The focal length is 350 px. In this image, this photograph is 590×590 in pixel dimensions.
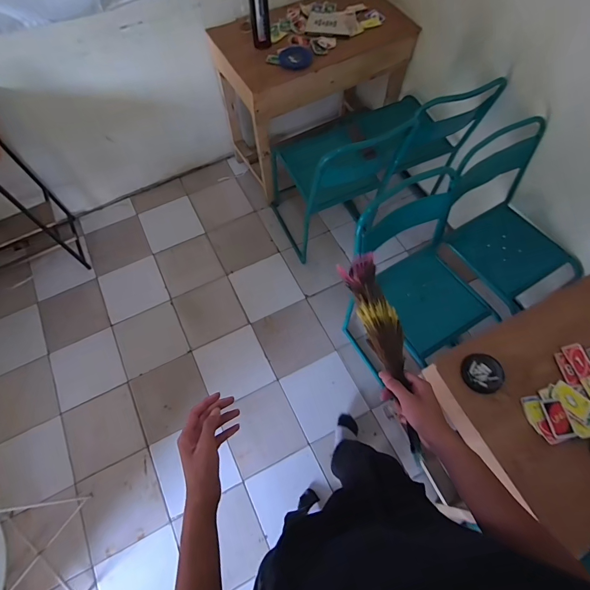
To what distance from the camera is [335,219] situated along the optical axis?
1.835m

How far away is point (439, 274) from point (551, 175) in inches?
19.84

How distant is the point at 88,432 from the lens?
1.445 meters

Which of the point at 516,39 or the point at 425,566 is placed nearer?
the point at 425,566

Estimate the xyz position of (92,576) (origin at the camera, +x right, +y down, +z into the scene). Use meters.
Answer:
(-0.716, 0.994, 1.245)

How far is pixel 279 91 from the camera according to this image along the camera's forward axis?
1.383m

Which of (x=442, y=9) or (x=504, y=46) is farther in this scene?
(x=442, y=9)

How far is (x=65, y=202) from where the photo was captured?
5.925ft

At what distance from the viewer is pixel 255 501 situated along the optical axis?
1342mm

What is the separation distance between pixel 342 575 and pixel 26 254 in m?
1.970

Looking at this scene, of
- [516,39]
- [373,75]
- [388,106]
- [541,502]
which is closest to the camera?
[541,502]

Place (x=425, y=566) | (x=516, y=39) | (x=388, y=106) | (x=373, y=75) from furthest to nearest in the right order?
(x=388, y=106) > (x=373, y=75) > (x=516, y=39) > (x=425, y=566)

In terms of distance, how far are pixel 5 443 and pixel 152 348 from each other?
2.185 ft

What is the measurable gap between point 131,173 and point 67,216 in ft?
1.308

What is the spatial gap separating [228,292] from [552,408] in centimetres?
131.4

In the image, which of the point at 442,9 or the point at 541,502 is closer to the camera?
the point at 541,502

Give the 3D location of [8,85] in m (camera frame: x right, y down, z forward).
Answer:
(-1.072, -0.784, 1.318)

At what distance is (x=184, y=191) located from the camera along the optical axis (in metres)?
1.979

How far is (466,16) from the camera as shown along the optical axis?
1269 millimetres

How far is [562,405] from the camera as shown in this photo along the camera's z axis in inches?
32.76

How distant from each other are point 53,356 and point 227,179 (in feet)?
4.102

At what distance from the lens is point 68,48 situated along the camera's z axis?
131.3cm

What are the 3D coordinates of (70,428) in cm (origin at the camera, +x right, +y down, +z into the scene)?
(-92.5, 55.0, 144.9)
